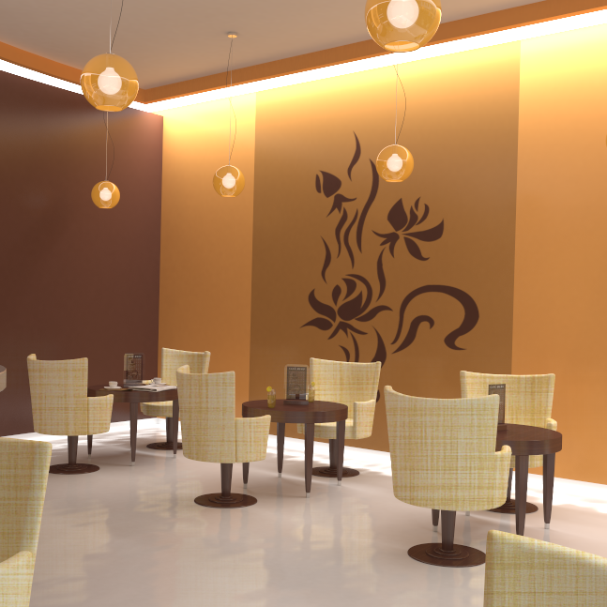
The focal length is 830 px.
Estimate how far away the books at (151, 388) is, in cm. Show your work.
Endpoints: (125, 387), (176, 388)
Real size ≈ 48.0 cm
Size in the image = √((176 - 125)² + (388 - 387)²) = 51 px
Distance from the camera = focal length · real size / size in the image = 830 · 48.0 / 51 = 781.2 cm
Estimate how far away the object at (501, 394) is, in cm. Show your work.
Endpoints: (499, 383), (499, 424)
Real size ≈ 27.8 cm
Size in the image = 424 - 383 = 41 px
Distance from the camera = focal length · real size / size in the image = 830 · 27.8 / 41 = 562.8 cm
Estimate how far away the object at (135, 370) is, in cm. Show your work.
Endpoints: (133, 353), (133, 385)
Real size ≈ 31.5 cm
Size in the image = 385 - 353 = 32 px
Distance from the camera = focal length · real size / size in the image = 830 · 31.5 / 32 = 817.0 cm
